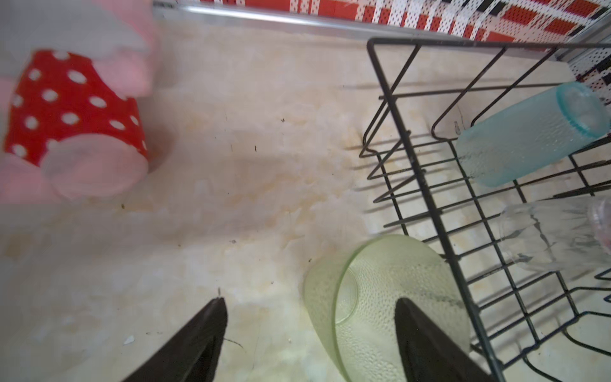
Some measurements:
Tell me which of the spot at pixel x=340, y=86 and the spot at pixel x=564, y=56 is more distant from the lens. The spot at pixel x=564, y=56 sits farther back.
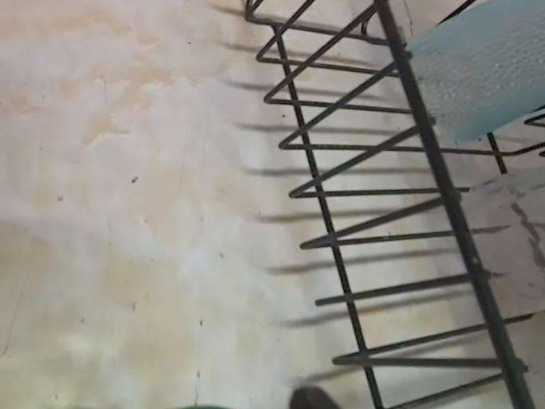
Tell me which of the spot at pixel x=118, y=122 and the spot at pixel x=402, y=332 is more distant from the lens. The spot at pixel x=402, y=332 sits farther back.
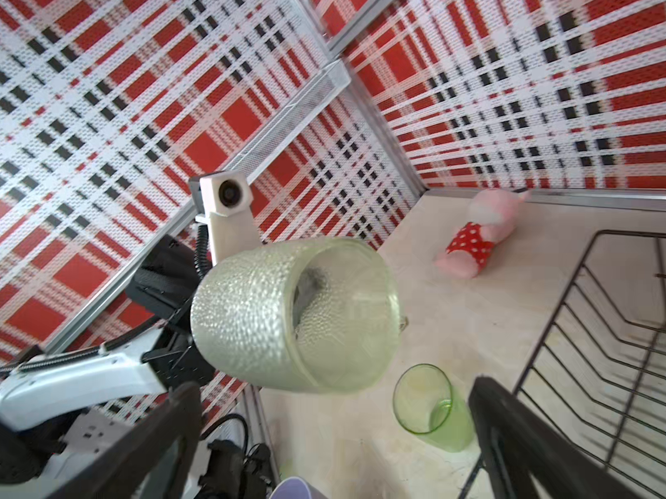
Tell me which of the spot at pixel x=355, y=446 and the spot at pixel x=468, y=104 is more distant from the lens. The spot at pixel x=468, y=104 sits farther back.
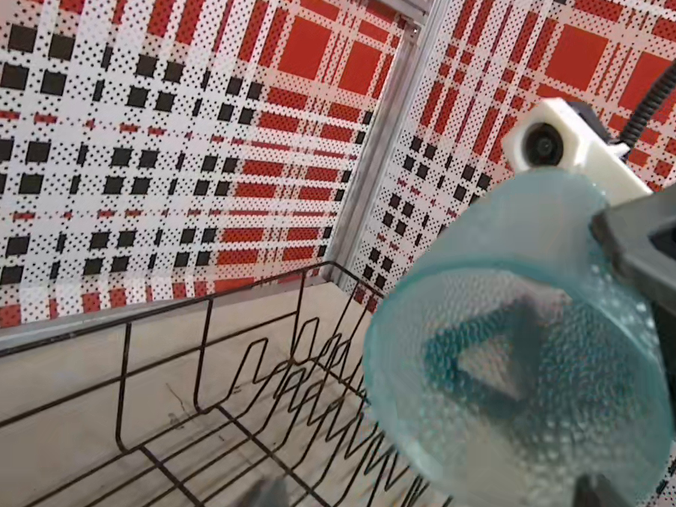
Tell me which of the spot at pixel x=449, y=242 and the spot at pixel x=138, y=191 is more distant from the lens. The spot at pixel x=138, y=191 sits farther back.
